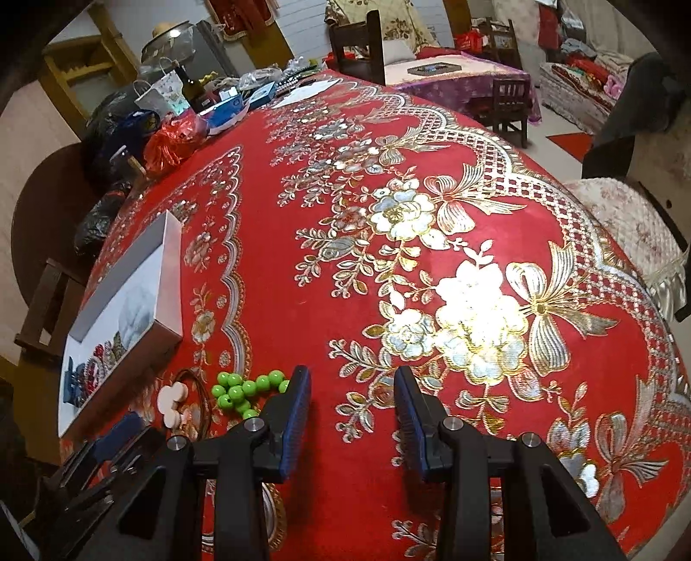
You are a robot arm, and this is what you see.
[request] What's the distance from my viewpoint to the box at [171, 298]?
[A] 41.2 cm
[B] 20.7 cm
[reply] [B]
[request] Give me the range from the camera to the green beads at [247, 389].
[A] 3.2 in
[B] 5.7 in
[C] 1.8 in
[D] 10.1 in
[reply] [B]
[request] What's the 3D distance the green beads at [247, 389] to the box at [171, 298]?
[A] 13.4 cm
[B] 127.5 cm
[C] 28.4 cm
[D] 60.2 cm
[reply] [A]
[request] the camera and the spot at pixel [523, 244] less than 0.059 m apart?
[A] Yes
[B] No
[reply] [B]
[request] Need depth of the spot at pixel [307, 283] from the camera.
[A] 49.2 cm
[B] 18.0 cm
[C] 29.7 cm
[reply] [B]
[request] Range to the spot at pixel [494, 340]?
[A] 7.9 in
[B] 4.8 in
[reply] [B]
